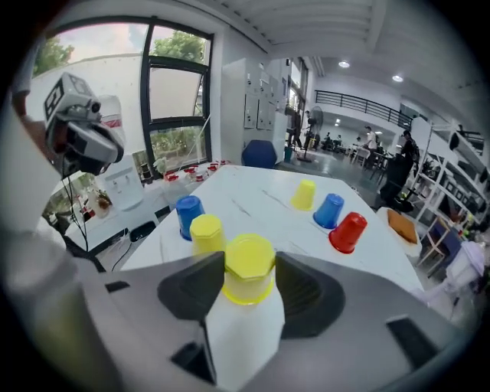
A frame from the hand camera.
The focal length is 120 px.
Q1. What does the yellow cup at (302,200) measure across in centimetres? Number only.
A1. 5.4

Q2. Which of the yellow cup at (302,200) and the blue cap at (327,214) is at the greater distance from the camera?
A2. yellow cup

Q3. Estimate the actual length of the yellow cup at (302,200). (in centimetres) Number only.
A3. 8.9

